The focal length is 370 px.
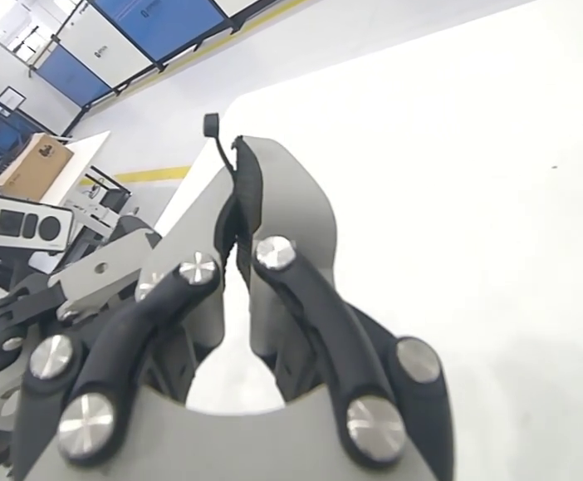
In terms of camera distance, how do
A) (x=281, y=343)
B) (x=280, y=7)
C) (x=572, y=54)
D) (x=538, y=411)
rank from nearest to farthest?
(x=281, y=343)
(x=538, y=411)
(x=572, y=54)
(x=280, y=7)

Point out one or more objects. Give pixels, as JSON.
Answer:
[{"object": "black zip tie", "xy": [212, 123]}]

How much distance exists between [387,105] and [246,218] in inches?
15.24

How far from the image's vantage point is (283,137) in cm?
54.9

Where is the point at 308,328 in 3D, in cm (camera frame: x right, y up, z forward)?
(0.3, -1.6, 8.0)

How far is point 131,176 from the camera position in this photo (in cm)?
306.4

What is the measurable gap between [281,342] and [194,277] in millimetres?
26

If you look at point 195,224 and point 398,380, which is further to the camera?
point 195,224

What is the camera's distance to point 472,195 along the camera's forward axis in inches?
13.08

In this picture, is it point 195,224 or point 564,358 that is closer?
point 195,224

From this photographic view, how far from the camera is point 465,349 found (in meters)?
0.292

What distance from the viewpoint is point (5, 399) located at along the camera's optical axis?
192 millimetres

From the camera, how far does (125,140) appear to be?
3.606 meters

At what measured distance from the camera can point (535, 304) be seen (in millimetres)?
276

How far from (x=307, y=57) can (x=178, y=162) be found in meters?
1.200

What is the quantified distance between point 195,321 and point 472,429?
0.248 metres

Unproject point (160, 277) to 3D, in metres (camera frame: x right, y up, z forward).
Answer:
(-0.031, -0.008, 0.089)

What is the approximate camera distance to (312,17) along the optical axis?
2.385 meters
